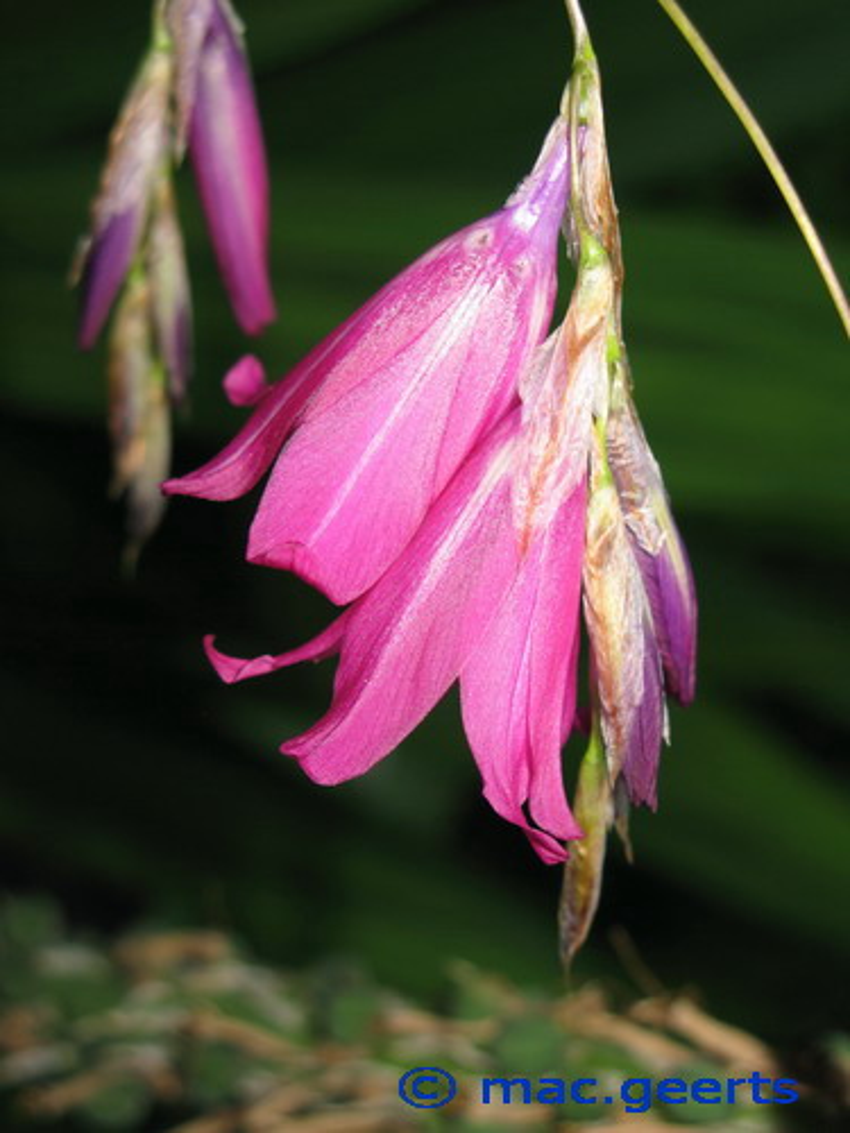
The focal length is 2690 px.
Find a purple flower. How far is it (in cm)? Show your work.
Pixel: (397, 395)
Edges: (261, 558), (565, 146)
Span in pixels = √((565 - 261)² + (558 - 146)²) = 512 px
True span ≈ 3.7 cm
Depth = focal length · true span / span in pixels = 2690 · 3.7 / 512 = 19.4 cm
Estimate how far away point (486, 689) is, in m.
0.19
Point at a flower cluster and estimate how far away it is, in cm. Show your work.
Pixel: (479, 513)
Edges: (574, 941), (581, 50)
Span in pixels = √((581 - 574)² + (941 - 50)²) = 891 px
True span ≈ 6.3 cm
Depth = focal length · true span / span in pixels = 2690 · 6.3 / 891 = 19.0 cm
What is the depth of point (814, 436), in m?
0.27
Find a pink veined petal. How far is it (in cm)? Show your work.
Pixel: (529, 683)
Edges: (538, 850), (583, 483)
Span in pixels = √((583 - 538)² + (850 - 483)²) = 370 px
True span ≈ 2.6 cm
Depth = focal length · true span / span in pixels = 2690 · 2.6 / 370 = 18.9 cm
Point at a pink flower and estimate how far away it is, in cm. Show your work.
Pixel: (470, 624)
Edges: (361, 773), (561, 338)
Span in pixels = √((561 - 361)² + (773 - 338)²) = 479 px
True span ≈ 3.4 cm
Depth = focal length · true span / span in pixels = 2690 · 3.4 / 479 = 19.1 cm
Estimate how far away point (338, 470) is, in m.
0.19
